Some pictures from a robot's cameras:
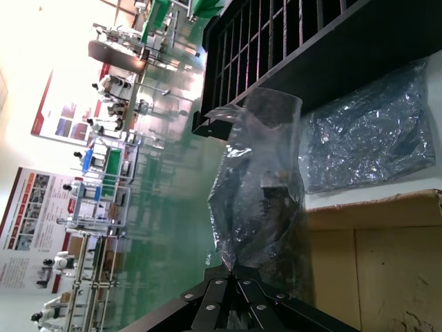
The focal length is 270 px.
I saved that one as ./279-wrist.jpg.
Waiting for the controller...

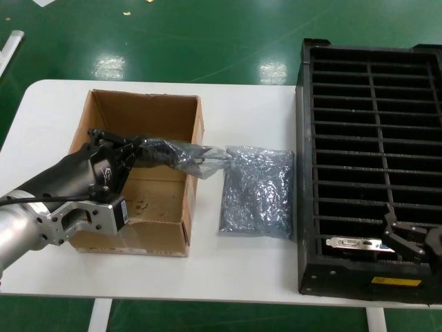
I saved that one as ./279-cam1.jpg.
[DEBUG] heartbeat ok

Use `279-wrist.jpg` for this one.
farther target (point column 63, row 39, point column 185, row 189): point column 63, row 39
